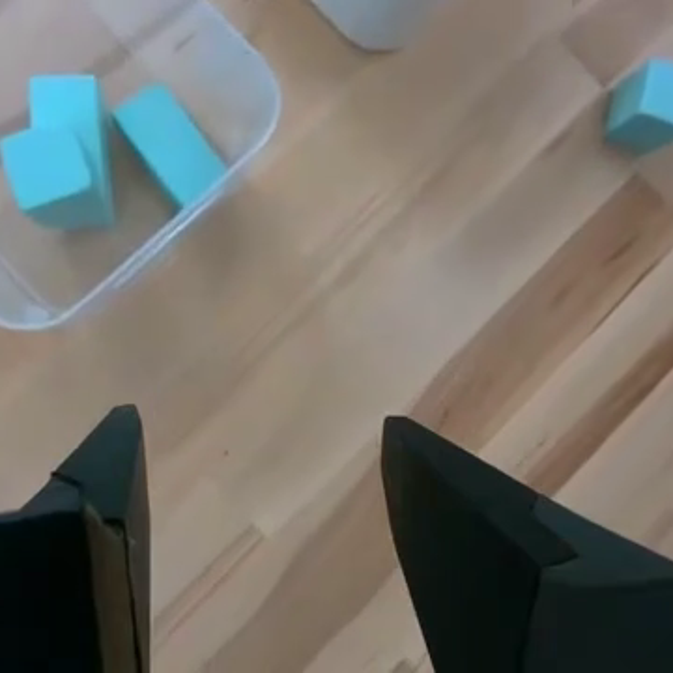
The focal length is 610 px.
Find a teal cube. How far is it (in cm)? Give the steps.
Position in the image: (651, 103)
Endpoints: (645, 154), (662, 58)
Size in the image = √((662 − 645)² + (154 − 58)²) = 97 px
True size ≈ 4.7 cm
Depth = focal length × true size / size in the image = 610 × 4.7 / 97 = 29.6 cm
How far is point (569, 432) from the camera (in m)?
0.313
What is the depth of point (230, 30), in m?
0.309
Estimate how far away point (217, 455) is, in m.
0.296
